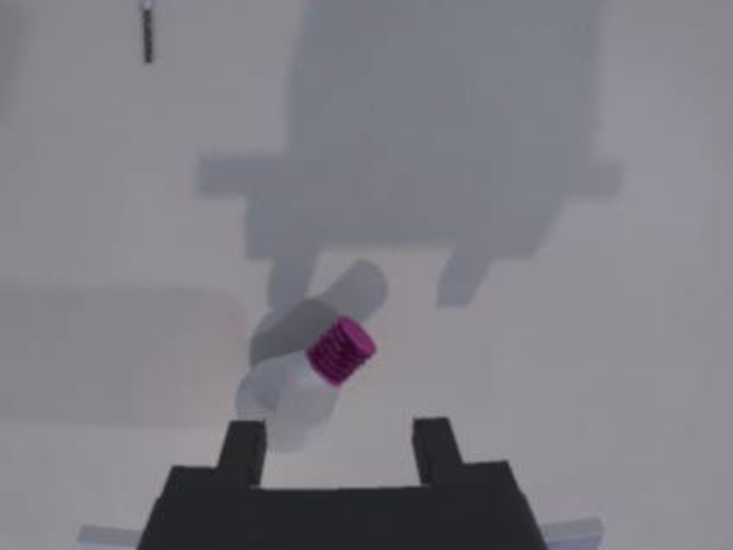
Input: Can you tell me whether the bolt at x=147, y=28 or the surface at x=427, y=249 is closer to the camera?
Output: the bolt at x=147, y=28
Input: Can you tell me whether the surface at x=25, y=137 or the surface at x=592, y=300 is closer to the camera?
Output: the surface at x=25, y=137
Input: Can you tell me whether the bulb at x=303, y=386 or the surface at x=633, y=543 is closer to the camera?
Output: the bulb at x=303, y=386
Input: What's the spatial distance between the bulb at x=303, y=386 and the bolt at x=147, y=28? I need it in mm. Roughly is fine. Spell it out.
Output: one hundred twenty-six millimetres
Input: Find the depth of the surface at x=621, y=44. I need it in mm. Roughly is fine. Spell it out.
Output: one hundred sixty-five millimetres
Input: Guess how far the surface at x=261, y=134 is from the lens. I need it in mm. Roughly is fine. Spell it out.
Output: one hundred seventy millimetres
Input: For this image, determine the depth of the surface at x=82, y=151. I need it in mm. Roughly is fine. Spell it out.
Output: one hundred sixty-eight millimetres
